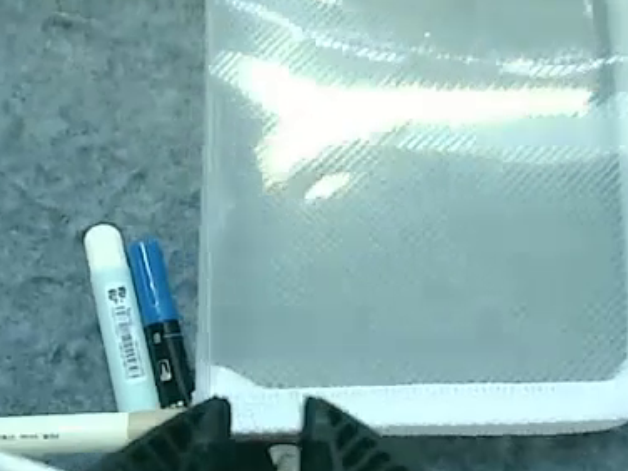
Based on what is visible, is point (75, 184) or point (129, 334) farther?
point (75, 184)

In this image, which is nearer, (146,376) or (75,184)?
(146,376)

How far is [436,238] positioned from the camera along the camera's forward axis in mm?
214

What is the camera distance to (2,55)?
0.809ft

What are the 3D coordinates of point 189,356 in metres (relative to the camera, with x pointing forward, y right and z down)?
(0.216, -0.036, 0.035)

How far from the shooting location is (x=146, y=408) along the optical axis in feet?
0.671

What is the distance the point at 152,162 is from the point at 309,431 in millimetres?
134

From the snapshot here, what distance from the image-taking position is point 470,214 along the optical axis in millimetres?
215

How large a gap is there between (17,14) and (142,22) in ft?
0.144

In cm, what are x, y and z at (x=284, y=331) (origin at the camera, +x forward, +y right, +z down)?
(21.4, -0.8, 2.8)

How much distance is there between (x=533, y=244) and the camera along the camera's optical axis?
21.0 centimetres

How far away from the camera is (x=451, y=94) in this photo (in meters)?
0.223

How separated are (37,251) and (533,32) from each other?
6.35 inches

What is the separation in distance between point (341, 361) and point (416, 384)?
22 millimetres

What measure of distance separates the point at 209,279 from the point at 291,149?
0.046 meters

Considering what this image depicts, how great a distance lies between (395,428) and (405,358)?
0.083 feet

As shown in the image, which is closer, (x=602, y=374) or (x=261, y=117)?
(x=602, y=374)

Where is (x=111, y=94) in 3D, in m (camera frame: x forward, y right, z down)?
(0.238, -0.064, -0.044)

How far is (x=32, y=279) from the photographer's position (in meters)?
0.228

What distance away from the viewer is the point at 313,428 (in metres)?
0.119

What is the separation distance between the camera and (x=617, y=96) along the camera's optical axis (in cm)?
21.6
